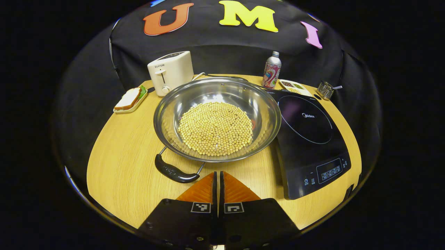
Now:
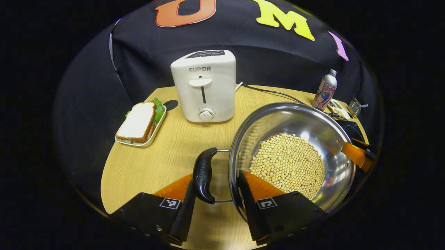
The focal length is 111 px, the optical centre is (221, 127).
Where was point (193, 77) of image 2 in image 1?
[157, 70]
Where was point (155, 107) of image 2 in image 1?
[140, 90]
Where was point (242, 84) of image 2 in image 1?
[203, 73]
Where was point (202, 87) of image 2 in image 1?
[161, 74]
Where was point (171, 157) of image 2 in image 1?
[144, 114]
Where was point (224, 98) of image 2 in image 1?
[174, 80]
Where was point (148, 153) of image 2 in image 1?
[131, 115]
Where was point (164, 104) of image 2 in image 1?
[148, 89]
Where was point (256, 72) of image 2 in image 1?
[219, 65]
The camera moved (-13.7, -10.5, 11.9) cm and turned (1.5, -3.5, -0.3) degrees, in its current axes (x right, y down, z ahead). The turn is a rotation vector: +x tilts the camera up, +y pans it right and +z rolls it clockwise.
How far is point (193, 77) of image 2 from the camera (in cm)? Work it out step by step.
In image 1: (157, 70)
Lens distortion: too large to triangulate
Depth ≈ 15.9 cm
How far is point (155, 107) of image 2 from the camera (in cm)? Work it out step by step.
In image 1: (140, 90)
Lens distortion: too large to triangulate
Depth ≈ 24.8 cm
